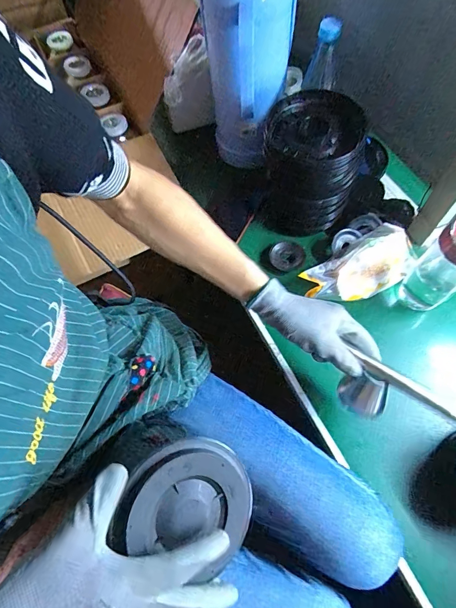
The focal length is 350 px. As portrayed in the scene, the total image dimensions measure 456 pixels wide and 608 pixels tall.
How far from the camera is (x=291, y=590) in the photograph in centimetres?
35.9

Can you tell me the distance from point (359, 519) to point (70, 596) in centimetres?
27.0

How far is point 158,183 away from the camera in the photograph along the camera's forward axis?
1.262ft

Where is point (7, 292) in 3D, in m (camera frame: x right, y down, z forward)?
(-0.135, -0.007, 0.214)

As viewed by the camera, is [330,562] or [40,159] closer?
[40,159]

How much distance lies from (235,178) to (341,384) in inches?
17.80

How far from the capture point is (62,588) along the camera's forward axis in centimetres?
24.8

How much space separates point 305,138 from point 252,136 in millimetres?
117

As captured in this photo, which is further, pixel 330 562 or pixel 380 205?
pixel 380 205

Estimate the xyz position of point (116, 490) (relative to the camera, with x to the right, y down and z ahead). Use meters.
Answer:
(-0.088, 0.147, 0.276)

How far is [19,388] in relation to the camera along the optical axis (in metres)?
0.267

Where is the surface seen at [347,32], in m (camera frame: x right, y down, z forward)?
(0.183, -0.417, 0.538)

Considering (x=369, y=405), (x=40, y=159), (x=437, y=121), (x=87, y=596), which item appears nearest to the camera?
(x=87, y=596)

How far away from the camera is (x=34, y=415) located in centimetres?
29.7

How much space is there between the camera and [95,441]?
14.94 inches

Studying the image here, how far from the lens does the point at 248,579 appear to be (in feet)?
1.195

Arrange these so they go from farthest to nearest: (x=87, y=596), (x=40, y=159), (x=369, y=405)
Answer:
(x=369, y=405), (x=40, y=159), (x=87, y=596)

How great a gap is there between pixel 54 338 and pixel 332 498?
0.320 meters

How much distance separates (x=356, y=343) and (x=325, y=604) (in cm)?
27.3

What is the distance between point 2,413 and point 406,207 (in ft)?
2.240

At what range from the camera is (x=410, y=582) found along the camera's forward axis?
1.377ft

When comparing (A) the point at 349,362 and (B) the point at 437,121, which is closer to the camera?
(A) the point at 349,362

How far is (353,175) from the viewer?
54.6 cm
